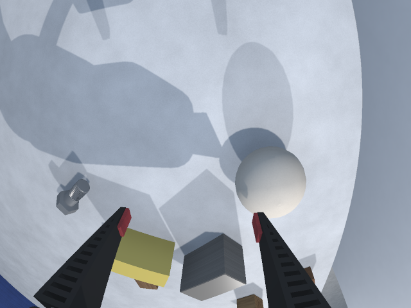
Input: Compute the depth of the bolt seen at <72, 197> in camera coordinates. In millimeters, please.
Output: 187mm
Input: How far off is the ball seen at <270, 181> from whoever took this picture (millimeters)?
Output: 131mm
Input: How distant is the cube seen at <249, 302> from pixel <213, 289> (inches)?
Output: 6.2in
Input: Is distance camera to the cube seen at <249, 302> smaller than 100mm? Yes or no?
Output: No
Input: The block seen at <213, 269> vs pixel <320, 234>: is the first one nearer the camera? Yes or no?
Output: Yes
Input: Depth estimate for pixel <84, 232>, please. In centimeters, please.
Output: 24.0cm
